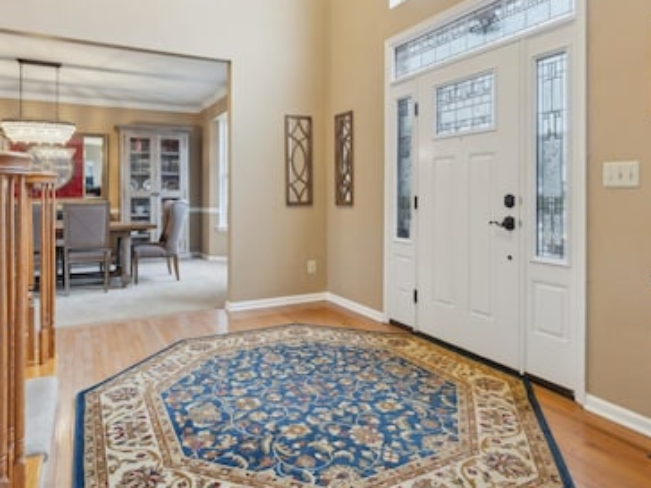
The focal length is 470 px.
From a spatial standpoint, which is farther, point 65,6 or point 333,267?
point 333,267

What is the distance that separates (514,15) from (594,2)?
54cm

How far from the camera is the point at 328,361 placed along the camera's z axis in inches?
122

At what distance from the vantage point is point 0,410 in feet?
3.89

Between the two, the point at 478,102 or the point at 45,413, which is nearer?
the point at 45,413

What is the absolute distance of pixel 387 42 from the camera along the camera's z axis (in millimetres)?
3738

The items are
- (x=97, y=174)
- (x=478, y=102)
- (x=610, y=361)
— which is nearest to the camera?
(x=610, y=361)

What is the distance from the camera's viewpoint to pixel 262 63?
13.8 ft

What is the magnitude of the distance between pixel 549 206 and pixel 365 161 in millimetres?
1750

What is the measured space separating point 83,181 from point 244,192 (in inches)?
163

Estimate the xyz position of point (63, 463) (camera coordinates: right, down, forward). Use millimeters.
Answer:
(-1054, 865, 1942)

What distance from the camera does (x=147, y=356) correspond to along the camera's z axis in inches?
123

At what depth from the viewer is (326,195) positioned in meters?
4.64

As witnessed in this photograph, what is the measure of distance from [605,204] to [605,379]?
85cm

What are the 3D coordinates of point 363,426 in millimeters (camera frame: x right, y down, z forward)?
(164, 816, 2281)

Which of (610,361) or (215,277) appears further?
(215,277)

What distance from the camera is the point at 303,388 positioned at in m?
2.67

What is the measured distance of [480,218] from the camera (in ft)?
10.2

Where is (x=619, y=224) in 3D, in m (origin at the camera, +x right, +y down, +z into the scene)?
(1.39, -0.11, 2.34)

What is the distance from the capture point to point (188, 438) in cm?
212

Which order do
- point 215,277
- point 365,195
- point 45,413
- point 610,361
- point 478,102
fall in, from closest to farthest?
point 45,413, point 610,361, point 478,102, point 365,195, point 215,277

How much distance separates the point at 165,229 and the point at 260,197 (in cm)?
210

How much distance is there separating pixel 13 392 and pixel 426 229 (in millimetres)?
2813
